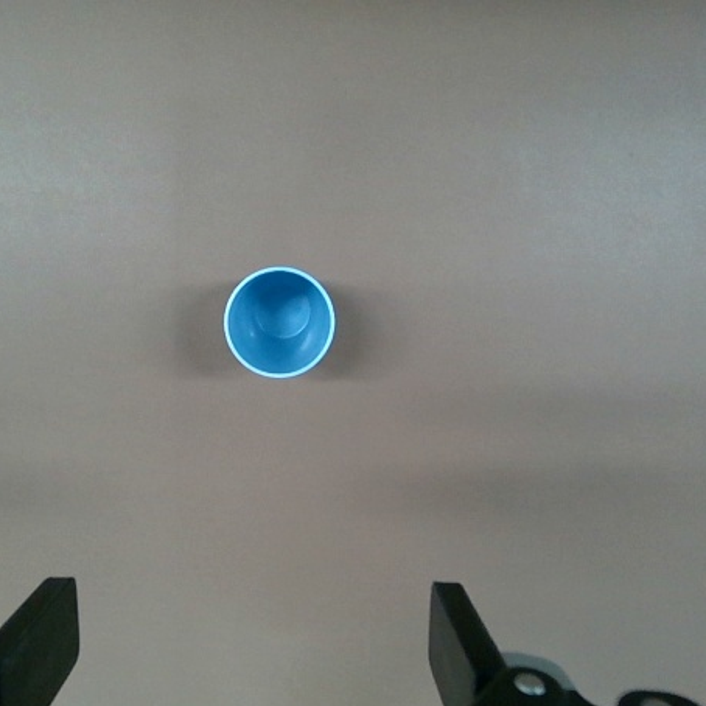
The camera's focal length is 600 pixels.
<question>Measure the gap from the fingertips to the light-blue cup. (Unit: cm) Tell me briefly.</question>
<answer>That's about 36.4 cm.</answer>
